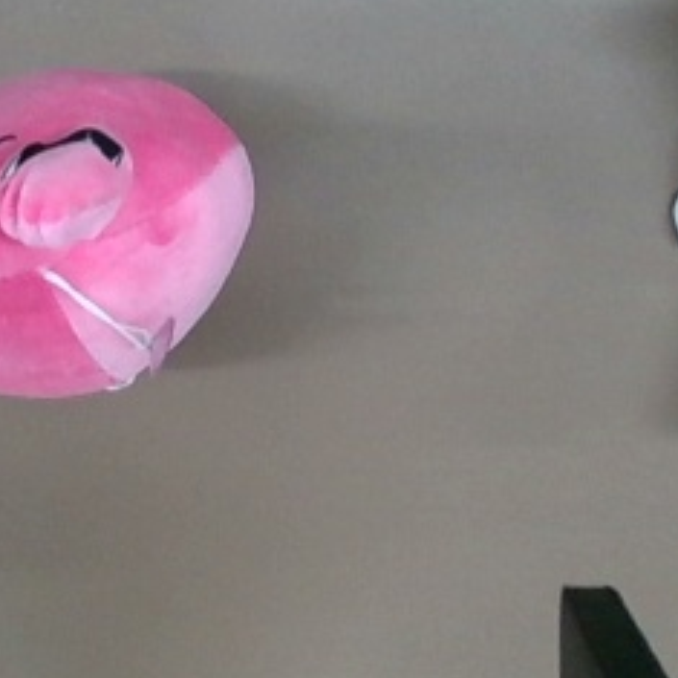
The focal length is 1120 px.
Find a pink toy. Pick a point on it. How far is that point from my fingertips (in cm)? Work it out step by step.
Where the fingertips would meet: at (233, 610), depth: about 16.4 cm
Pink toy: at (47, 229), depth: about 39.8 cm
Ahead = object depth - fingertip depth = 39.8 - 16.4 = 23.4 cm
Right of the fingertips: about -8.2 cm
Down from the fingertips: about -5.1 cm
Total distance = sqrt(ahead^2 + right^2 + down^2) = sqrt(23.4^2 + (-8.2)^2 + (-5.1)^2) = 25.3 cm
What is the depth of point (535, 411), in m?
0.609
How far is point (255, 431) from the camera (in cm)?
61.3
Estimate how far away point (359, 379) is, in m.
0.607
